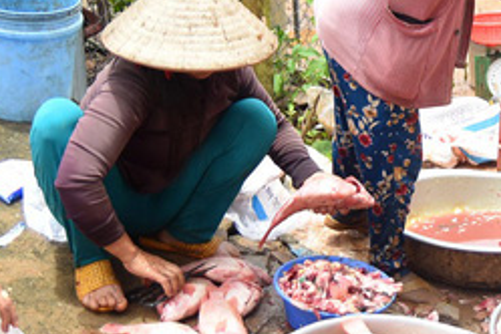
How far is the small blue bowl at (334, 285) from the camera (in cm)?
322.5
